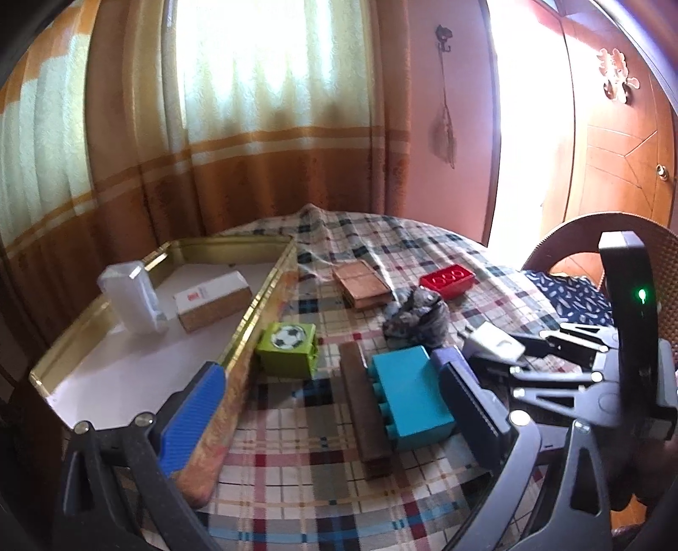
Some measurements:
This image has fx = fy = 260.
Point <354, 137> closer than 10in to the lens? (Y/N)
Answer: N
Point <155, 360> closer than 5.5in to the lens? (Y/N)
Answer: N
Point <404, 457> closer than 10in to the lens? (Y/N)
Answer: Y
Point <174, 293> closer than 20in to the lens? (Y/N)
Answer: Y
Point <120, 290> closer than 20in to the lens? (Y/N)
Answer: Y
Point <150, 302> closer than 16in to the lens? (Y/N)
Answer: Y
